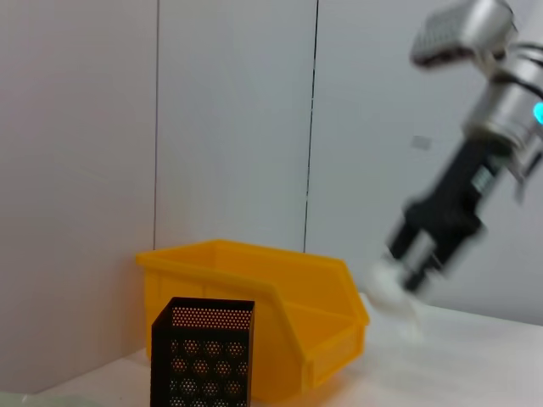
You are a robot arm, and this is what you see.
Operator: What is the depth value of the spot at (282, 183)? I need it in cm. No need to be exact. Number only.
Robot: 87
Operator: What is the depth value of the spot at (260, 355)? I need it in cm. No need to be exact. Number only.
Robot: 48
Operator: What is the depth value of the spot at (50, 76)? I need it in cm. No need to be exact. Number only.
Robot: 47
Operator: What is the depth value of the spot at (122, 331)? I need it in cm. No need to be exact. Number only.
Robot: 58
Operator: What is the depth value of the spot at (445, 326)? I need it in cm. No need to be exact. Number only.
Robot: 74
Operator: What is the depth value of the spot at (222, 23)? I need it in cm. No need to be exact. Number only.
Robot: 69
